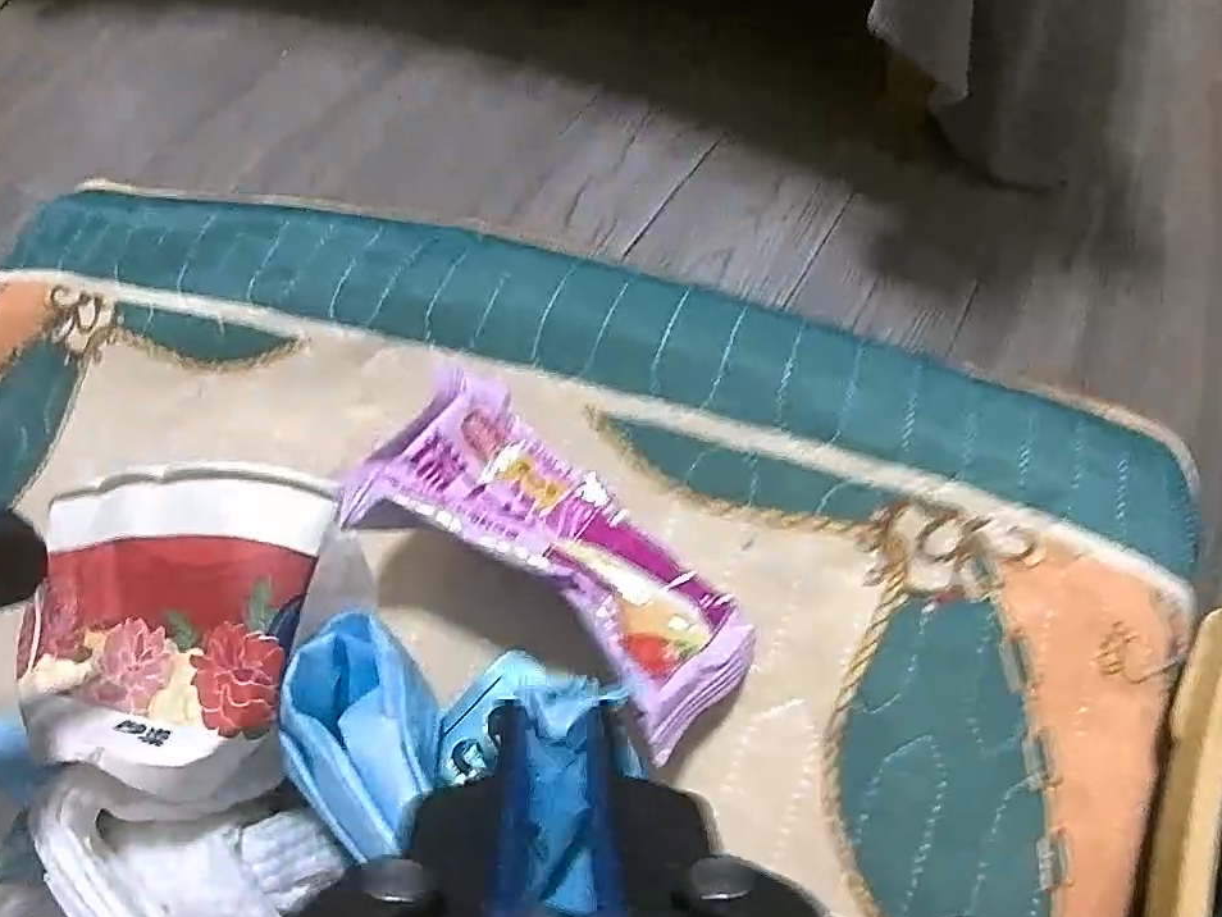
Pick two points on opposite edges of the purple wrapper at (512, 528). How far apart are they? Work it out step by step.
Real size ≈ 11.1 cm
Edges: (399, 434), (721, 702)
Size in pixels = √((721 − 399)² + (702 − 434)²) = 419 px
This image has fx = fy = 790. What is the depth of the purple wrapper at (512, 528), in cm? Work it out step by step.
Depth = focal length × real size / size in pixels = 790 × 11.1 / 419 = 20.9 cm
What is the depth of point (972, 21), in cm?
40.3
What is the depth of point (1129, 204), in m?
0.531
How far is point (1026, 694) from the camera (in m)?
0.188
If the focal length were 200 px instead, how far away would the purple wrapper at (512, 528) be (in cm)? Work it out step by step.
Depth = focal length × real size / size in pixels = 200 × 11.1 / 419 = 5.3 cm
